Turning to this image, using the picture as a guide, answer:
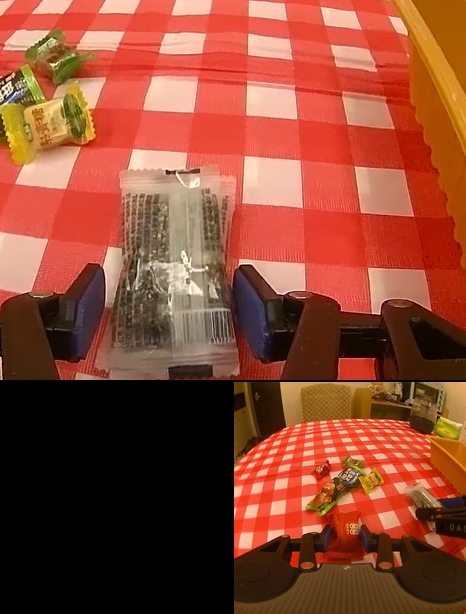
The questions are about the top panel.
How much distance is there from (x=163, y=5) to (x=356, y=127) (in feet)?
0.552

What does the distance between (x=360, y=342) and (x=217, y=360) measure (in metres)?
0.050

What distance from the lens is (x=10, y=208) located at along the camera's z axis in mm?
191

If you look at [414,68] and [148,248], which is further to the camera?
[414,68]

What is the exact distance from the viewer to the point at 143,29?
28.5 centimetres

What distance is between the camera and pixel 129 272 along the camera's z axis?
0.447 ft

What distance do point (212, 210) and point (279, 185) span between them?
0.061 m

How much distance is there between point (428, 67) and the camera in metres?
0.168

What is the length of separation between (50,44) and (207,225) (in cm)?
17.4

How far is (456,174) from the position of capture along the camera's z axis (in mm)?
180

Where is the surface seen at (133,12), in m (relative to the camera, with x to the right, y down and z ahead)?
(-0.068, -0.126, 0.300)

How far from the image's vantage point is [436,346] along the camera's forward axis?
0.079 metres

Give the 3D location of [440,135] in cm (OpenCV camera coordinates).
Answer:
(9.8, -2.4, 19.7)

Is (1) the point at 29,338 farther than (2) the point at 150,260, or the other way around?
(2) the point at 150,260

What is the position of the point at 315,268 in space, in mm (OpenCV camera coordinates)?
(34, 32, 182)

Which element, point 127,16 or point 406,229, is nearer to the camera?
point 406,229

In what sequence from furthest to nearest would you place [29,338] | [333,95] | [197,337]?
[333,95] > [197,337] > [29,338]

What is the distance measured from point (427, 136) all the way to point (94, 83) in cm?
18.8

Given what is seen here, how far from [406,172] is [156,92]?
0.458 feet

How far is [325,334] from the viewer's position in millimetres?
83

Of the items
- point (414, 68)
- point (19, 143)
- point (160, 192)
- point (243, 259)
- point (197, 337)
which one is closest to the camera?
point (197, 337)

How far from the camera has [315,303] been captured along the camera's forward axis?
0.096m

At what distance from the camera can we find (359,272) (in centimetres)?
18.1
